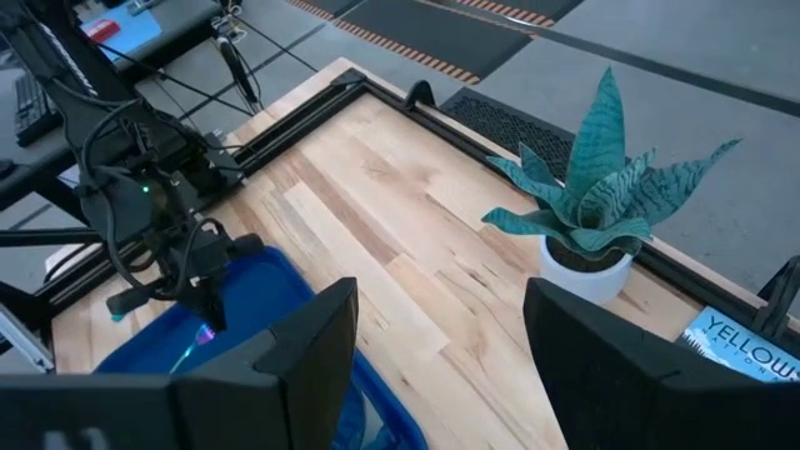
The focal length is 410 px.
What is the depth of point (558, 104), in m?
2.025
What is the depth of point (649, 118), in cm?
180.6
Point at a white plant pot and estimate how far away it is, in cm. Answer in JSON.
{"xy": [598, 286], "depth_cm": 44.3}
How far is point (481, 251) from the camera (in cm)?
56.5
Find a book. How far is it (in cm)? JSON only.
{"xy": [715, 336], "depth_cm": 42.0}
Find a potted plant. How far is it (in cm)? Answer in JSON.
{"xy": [595, 216], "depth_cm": 39.6}
